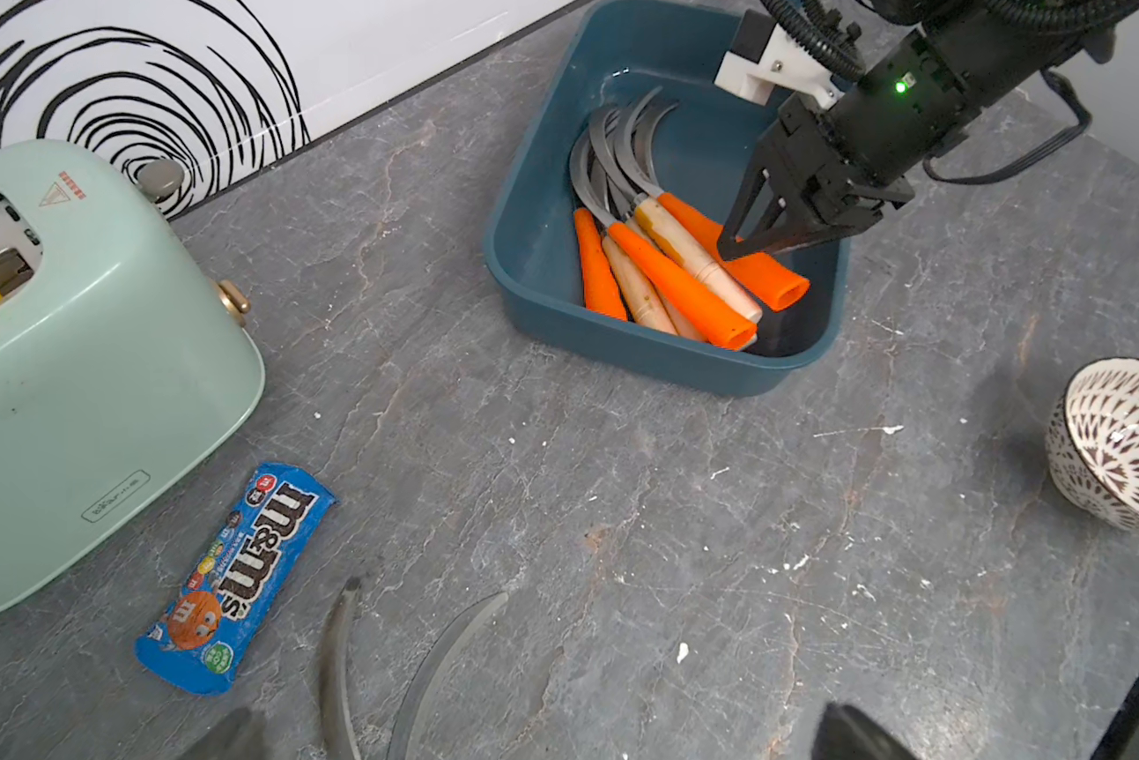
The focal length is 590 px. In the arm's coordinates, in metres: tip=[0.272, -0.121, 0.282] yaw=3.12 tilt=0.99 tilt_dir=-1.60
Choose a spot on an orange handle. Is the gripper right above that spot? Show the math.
Orange handle: at (777, 286)
Going straight down, the gripper lands at: (533, 748)
Gap right in the image ≈ 0.171 m
Gap up in the image ≈ 0.263 m
Image right, in the arm's axes = (cos(yaw), sin(yaw)) = (cos(3.12), sin(3.12)) = (-1.000, 0.022)
Image up, in the arm's axes = (-sin(yaw), cos(yaw)) = (-0.022, -1.000)
Move = gap right * image right + gap up * image up = 0.171 * (-1.000, 0.022) + 0.263 * (-0.022, -1.000) = (-0.177, -0.259) m
Goal = tip + move = (0.272, -0.121) + (-0.177, -0.259) = (0.095, -0.380) m
Length of the move = sqrt((-0.177)^2 + (-0.259)^2) = 0.314 m
Lined up (within 0.02 m)? 0.314 >= 0.02, so no
